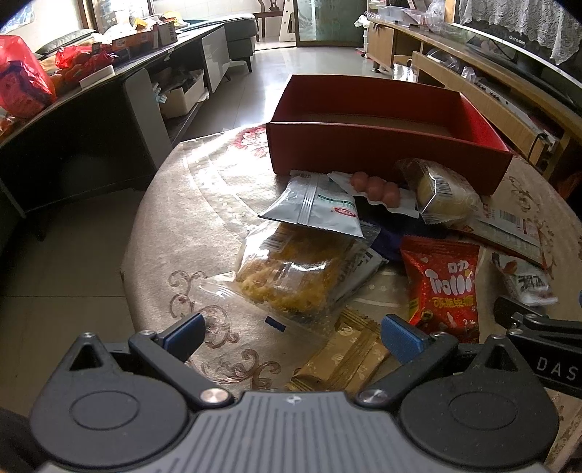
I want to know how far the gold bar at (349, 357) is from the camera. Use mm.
Looks like 176 mm.
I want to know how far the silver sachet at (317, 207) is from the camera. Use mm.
Looks like 197 mm.
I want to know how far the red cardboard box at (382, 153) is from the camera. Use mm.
Looks like 260 mm.
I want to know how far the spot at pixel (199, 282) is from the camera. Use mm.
Looks like 229 mm.
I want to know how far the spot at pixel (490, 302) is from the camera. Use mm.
Looks like 197 mm.
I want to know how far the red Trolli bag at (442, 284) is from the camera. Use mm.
Looks like 196 mm.
